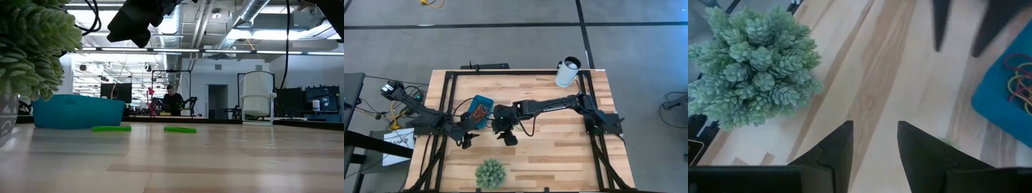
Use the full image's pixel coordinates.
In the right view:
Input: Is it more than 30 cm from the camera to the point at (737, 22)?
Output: Nope.
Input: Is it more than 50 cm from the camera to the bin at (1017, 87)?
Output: Nope.
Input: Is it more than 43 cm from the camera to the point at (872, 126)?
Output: Nope.
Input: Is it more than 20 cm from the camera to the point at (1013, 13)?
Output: Nope.
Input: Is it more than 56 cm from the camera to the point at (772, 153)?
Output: Nope.
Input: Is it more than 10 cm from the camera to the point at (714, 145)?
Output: Yep.
